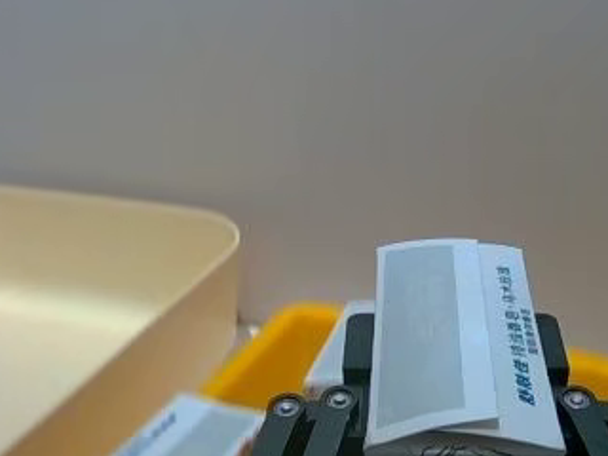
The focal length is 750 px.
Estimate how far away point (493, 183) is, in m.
0.416
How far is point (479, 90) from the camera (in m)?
0.400
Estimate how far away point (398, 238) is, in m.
0.444
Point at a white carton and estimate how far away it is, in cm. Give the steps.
Location: (462, 422)
Opposite edges: (374, 370), (547, 368)
Apparent span = sqrt((547 - 374)^2 + (370 - 368)^2) = 173 px
Physical span ≈ 3.3 cm
Depth = focal length * physical span / apparent span = 750 * 3.3 / 173 = 14.3 cm
